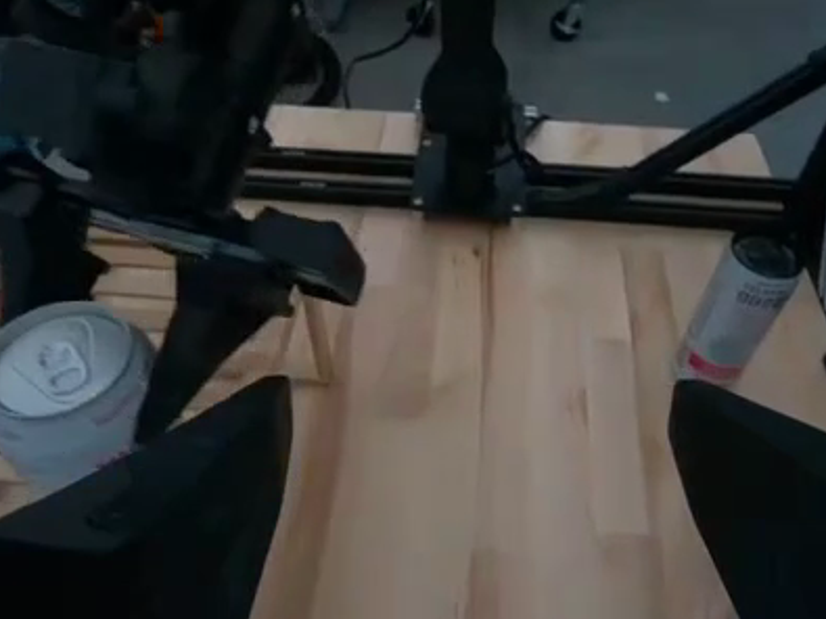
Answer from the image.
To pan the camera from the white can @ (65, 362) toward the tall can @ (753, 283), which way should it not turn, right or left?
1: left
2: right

1

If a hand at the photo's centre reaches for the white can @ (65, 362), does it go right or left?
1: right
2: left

2

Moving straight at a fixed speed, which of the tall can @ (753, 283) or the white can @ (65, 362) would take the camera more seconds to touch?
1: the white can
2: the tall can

2

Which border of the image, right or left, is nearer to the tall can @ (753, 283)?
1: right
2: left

1

